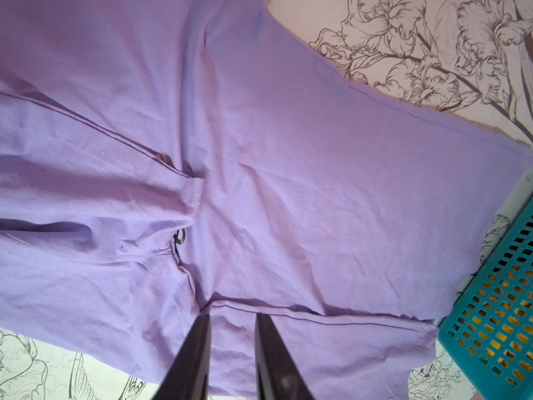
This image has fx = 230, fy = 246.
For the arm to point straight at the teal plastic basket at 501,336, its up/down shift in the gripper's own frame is 15.6 cm down.
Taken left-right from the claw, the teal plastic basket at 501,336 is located 30.1 cm right.
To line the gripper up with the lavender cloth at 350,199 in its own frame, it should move 12.7 cm right and 2.4 cm down.
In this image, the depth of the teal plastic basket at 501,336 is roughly 25.7 cm.
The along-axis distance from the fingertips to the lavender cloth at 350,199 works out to 16.3 cm.
